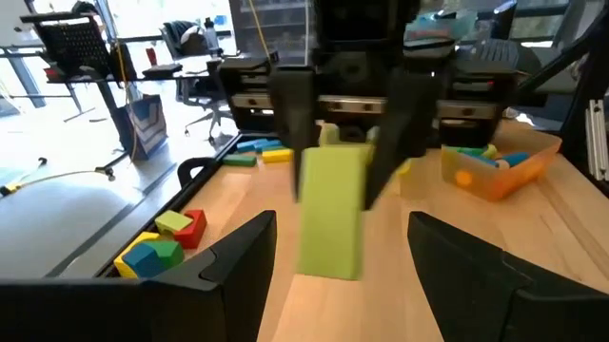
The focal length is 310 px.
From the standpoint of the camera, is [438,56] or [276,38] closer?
[438,56]

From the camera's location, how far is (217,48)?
2.611 m

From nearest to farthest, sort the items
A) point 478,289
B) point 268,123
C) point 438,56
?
point 478,289 < point 268,123 < point 438,56

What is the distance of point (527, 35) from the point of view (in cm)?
280.4

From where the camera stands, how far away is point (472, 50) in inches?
40.21

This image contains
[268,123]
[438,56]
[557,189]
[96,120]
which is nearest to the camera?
[268,123]

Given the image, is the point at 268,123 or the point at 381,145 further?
the point at 268,123

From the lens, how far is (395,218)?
0.489 m

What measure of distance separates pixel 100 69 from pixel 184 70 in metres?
0.568

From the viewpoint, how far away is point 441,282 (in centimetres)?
8.3

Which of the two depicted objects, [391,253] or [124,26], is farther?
[124,26]

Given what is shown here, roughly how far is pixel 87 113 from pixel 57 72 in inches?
63.31

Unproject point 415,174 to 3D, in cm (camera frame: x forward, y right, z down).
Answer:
(59.7, 20.9, 0.0)

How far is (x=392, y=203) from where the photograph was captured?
1.720 feet

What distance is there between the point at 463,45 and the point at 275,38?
8.435 ft

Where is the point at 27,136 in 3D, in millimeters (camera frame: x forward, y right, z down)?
(3494, -3213, -434)

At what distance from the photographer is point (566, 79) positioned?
773 millimetres

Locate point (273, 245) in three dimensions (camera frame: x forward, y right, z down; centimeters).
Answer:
(9.9, -1.1, 2.3)

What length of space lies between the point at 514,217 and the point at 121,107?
298.3cm

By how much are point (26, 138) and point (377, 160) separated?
4605 mm

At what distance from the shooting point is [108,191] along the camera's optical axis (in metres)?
2.372

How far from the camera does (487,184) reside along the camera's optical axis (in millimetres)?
501

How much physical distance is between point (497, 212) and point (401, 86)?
1.359ft
